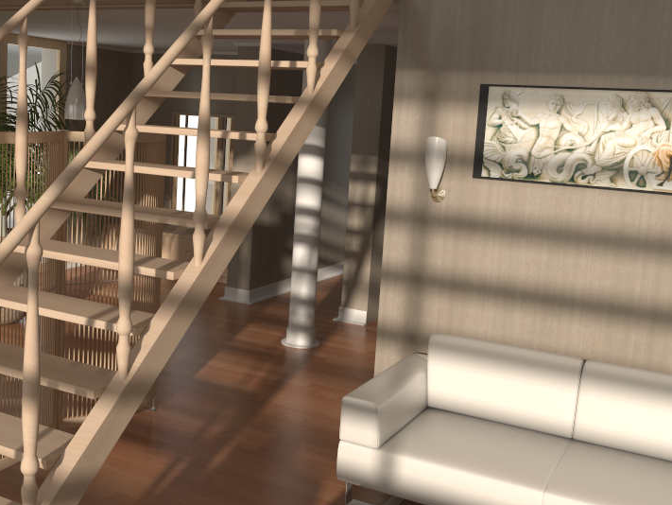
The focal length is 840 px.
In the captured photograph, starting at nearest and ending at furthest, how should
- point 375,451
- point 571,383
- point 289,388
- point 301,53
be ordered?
point 375,451
point 571,383
point 289,388
point 301,53

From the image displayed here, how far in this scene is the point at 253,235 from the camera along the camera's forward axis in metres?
7.78

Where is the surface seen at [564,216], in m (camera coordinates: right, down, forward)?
(1.15, -0.19, 4.31)

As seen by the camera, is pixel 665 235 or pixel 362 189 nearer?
pixel 665 235

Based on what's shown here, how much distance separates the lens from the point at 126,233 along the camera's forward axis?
2.71 m

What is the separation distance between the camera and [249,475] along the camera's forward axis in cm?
419

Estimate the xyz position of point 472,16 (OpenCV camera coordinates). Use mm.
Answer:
(706, -1228, 4378)

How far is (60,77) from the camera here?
8430mm

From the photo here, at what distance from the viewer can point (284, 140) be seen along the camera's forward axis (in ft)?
11.7

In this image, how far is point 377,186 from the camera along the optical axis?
7203mm

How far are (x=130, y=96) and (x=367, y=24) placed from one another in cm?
184

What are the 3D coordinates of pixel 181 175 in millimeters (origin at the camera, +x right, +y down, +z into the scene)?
(-653, -326, 3507)

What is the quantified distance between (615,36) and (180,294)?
8.18ft

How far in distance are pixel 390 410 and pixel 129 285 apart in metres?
1.51

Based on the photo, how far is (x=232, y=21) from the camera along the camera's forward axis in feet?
18.8

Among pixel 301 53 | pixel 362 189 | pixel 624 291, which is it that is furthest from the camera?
pixel 301 53

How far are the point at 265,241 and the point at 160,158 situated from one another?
3.42 m

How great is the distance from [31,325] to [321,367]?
12.5 ft

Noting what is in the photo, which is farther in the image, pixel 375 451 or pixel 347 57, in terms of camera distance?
pixel 347 57

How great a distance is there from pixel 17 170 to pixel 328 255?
237 inches

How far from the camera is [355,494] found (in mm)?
4081

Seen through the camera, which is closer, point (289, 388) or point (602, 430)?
point (602, 430)

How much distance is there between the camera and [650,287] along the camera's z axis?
4180 millimetres
